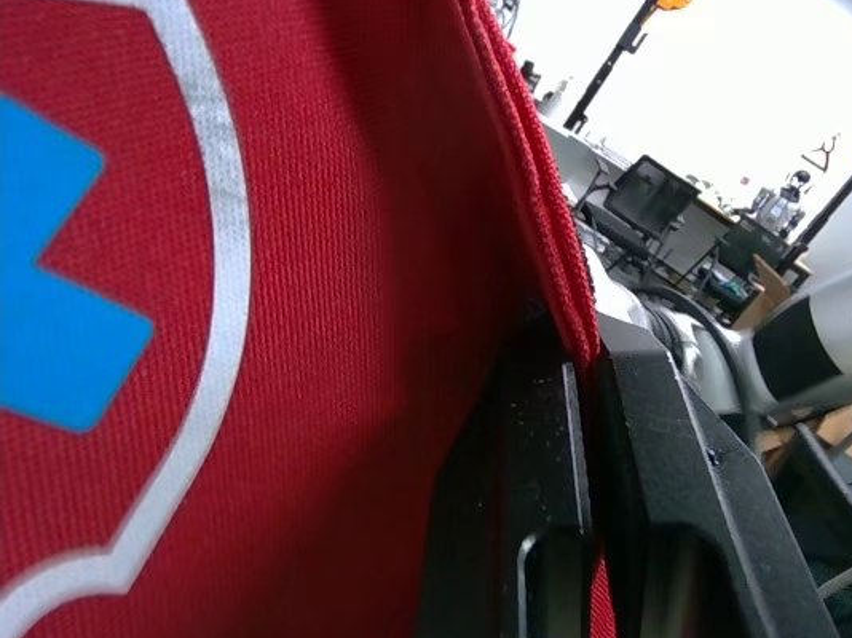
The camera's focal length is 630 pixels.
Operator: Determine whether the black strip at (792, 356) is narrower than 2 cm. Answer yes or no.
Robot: no
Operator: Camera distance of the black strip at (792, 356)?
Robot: 32.8 cm
